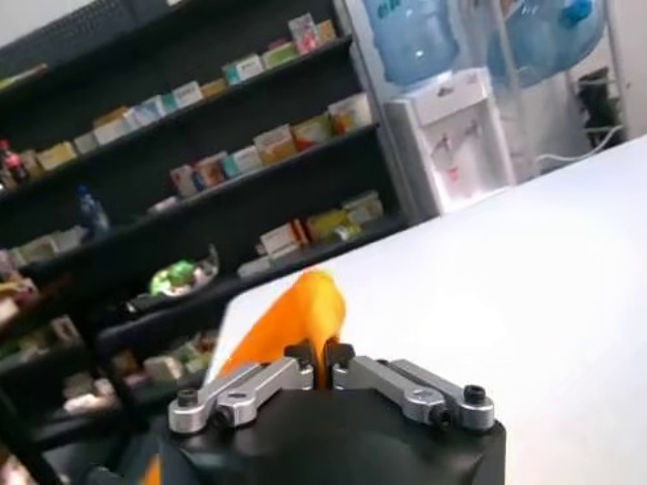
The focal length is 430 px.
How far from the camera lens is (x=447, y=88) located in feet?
4.774

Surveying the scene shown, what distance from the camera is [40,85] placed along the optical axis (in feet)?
5.075

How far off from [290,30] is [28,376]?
2.063m

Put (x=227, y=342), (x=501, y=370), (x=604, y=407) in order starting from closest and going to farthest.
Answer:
1. (x=604, y=407)
2. (x=501, y=370)
3. (x=227, y=342)

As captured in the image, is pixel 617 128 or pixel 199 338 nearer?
pixel 617 128

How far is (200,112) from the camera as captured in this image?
1.686 meters

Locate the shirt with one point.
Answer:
[290, 319]

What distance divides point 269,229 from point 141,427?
1020 mm

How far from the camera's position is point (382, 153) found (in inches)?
71.86

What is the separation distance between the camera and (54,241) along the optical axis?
1.777m

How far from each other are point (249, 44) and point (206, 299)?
102.7 cm

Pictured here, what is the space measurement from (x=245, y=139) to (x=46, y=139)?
2.781 ft

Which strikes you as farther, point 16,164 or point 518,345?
point 16,164

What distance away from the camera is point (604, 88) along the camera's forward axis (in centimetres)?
170.1

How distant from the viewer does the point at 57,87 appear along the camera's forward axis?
1.635m

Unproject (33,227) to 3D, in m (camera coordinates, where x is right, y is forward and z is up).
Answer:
(-1.305, 1.854, 0.068)

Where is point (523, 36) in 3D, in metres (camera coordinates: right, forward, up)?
(0.663, 1.481, 0.685)

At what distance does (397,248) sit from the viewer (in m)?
0.590
